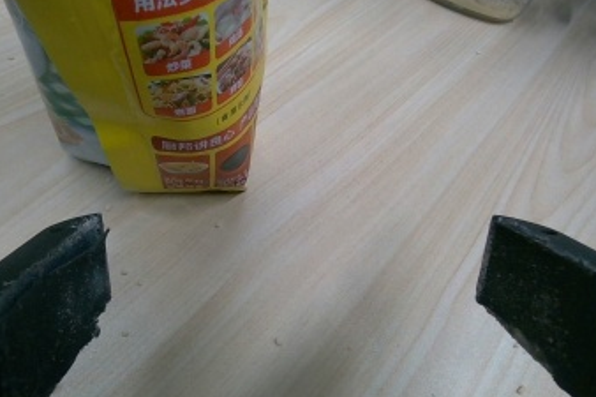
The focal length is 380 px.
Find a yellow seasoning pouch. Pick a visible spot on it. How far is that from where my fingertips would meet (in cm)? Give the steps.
Where the fingertips would meet: at (292, 228), depth ≈ 11.4 cm
Yellow seasoning pouch: at (145, 57), depth ≈ 8.0 cm
Forward = object depth - fingertip depth = 8.0 - 11.4 = -3.4 cm
Right of the fingertips ≈ -3.3 cm
Down from the fingertips ≈ -3.8 cm
Distance = sqrt(forward^2 + right^2 + down^2) = sqrt((-3.4)^2 + (-3.3)^2 + (-3.8)^2) = 6.1 cm
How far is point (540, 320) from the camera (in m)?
0.072
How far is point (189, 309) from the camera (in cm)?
13.0
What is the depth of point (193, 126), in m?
0.104
